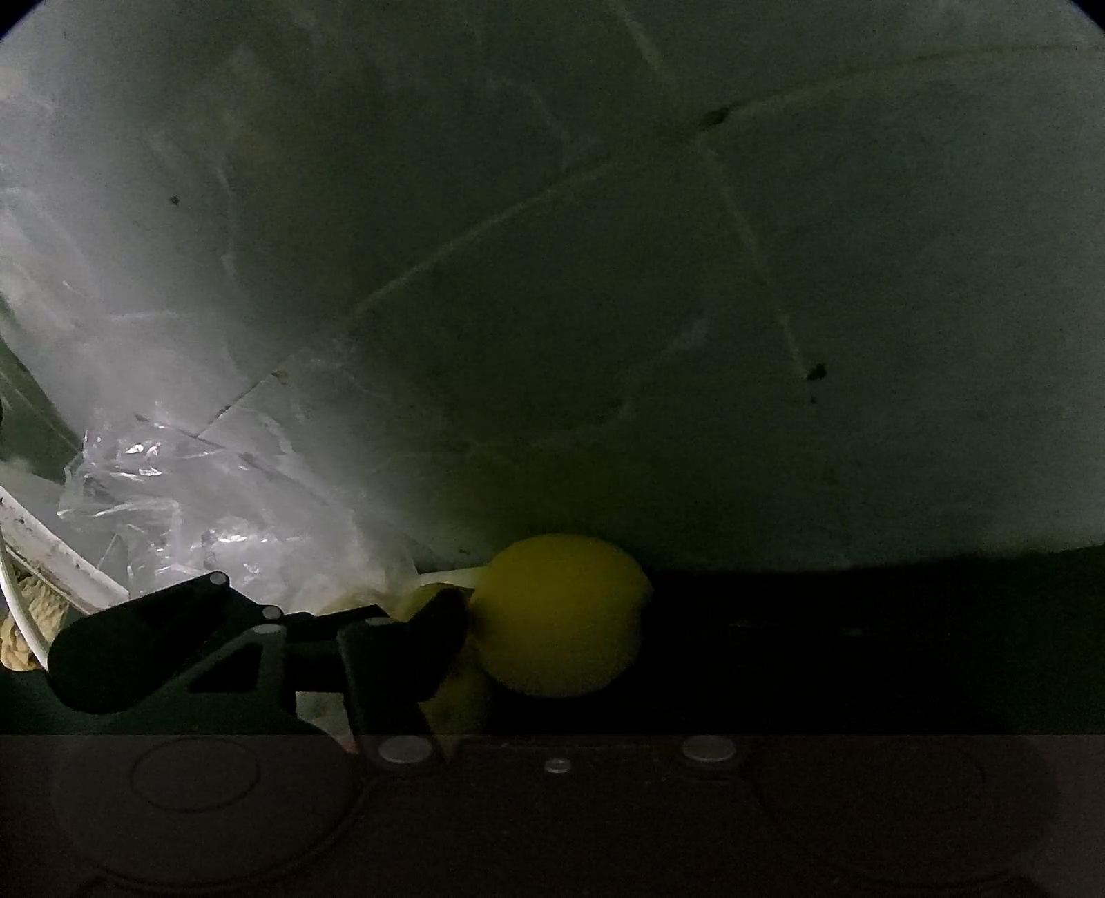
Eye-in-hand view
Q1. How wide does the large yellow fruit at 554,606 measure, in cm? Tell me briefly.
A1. Edge to edge, the large yellow fruit at 554,606 spans 5.1 centimeters.

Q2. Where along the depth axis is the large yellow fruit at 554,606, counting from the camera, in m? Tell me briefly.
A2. Looking through the camera, the large yellow fruit at 554,606 is about 0.141 meters away.

